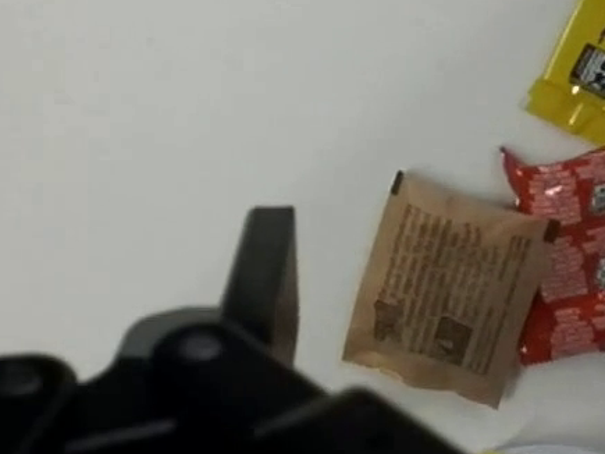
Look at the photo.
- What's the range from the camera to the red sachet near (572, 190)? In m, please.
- Approximately 0.29 meters.
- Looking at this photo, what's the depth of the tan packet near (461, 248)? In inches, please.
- Approximately 11 inches.
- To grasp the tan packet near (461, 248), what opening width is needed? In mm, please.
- Something like 48 millimeters.
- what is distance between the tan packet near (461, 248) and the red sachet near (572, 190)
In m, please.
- That's roughly 0.04 meters.
